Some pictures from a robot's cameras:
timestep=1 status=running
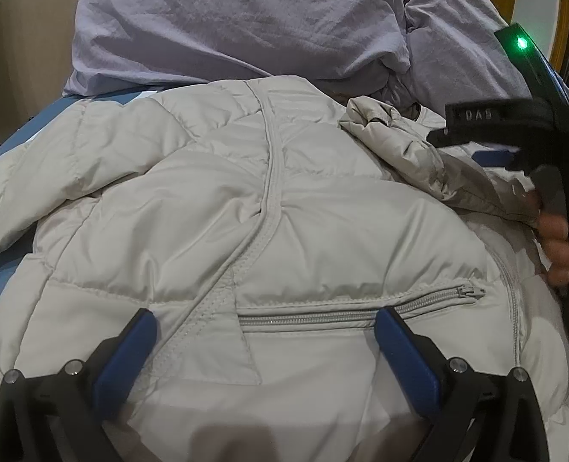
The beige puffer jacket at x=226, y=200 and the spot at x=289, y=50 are 31.6 cm apart.
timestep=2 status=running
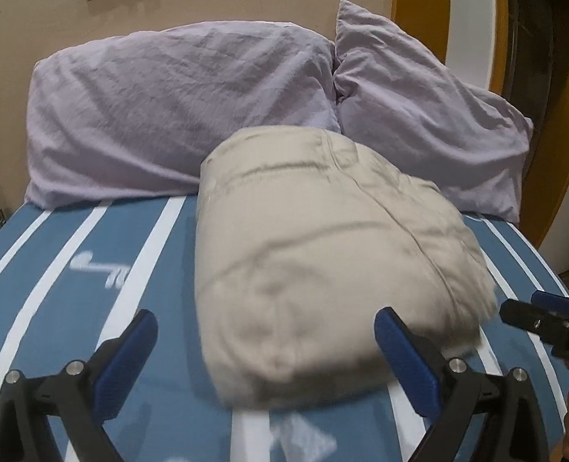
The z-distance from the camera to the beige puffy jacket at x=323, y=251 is 16.1 cm.
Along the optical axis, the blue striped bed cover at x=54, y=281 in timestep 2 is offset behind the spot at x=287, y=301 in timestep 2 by 7.6 cm.
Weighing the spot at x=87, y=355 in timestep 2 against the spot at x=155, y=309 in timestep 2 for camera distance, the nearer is the spot at x=87, y=355 in timestep 2.
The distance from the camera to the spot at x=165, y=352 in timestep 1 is 8.7 cm.
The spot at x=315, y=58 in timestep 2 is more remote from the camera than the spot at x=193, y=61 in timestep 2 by 5.5 cm.
